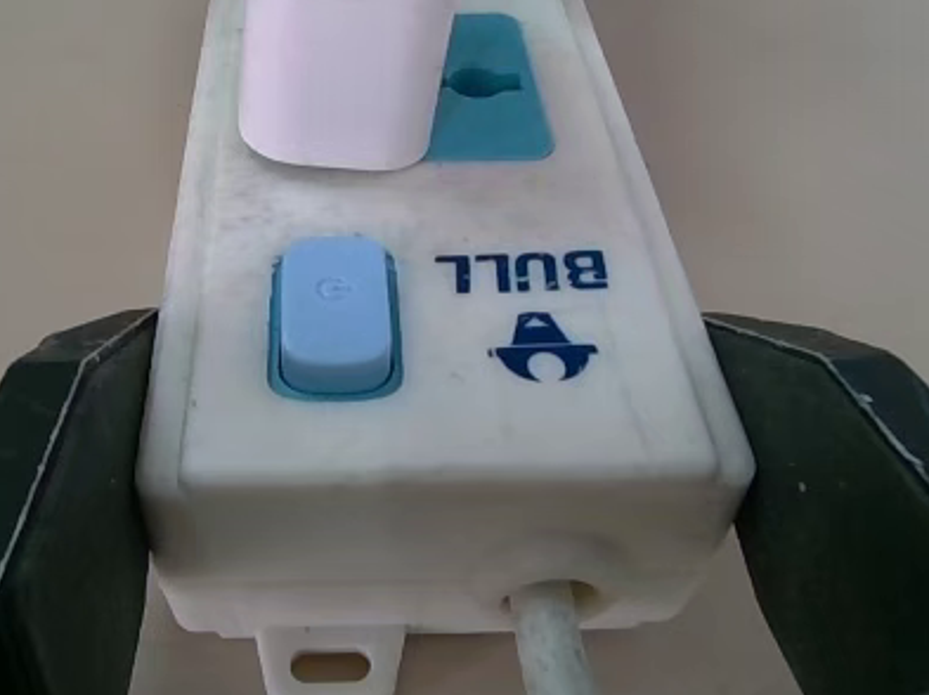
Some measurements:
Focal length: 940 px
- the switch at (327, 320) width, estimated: 1.2 cm
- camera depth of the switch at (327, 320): 8.7 cm
